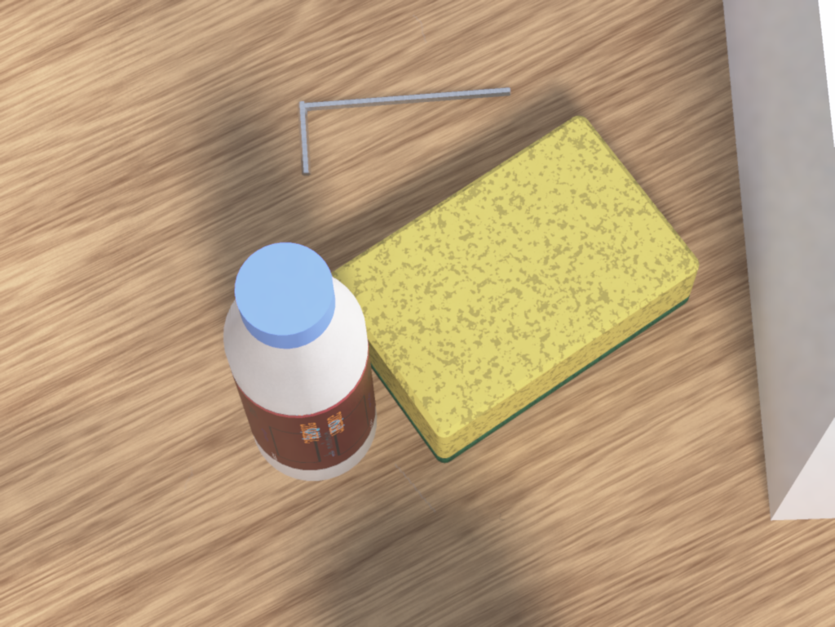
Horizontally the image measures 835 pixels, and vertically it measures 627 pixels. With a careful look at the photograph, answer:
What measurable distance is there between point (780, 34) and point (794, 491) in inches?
6.12

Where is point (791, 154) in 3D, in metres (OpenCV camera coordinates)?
(0.123, -0.052, 0.661)

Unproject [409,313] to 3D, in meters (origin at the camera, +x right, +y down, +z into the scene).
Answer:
(-0.003, 0.000, 0.716)

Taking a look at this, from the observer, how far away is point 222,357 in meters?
0.75

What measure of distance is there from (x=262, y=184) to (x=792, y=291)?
217 mm

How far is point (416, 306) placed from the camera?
717 millimetres

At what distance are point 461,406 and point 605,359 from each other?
0.235 feet

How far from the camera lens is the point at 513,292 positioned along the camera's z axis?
718 mm

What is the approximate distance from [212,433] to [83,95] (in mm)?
149

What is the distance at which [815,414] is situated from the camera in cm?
63.5

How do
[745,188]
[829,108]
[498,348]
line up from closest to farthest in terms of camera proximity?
1. [829,108]
2. [498,348]
3. [745,188]

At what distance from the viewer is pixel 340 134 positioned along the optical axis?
78.1 cm

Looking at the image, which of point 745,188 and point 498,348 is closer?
point 498,348

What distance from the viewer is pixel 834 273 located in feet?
1.96

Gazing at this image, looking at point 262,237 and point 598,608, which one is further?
point 262,237

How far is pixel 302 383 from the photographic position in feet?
2.08

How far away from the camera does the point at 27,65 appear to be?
793 mm
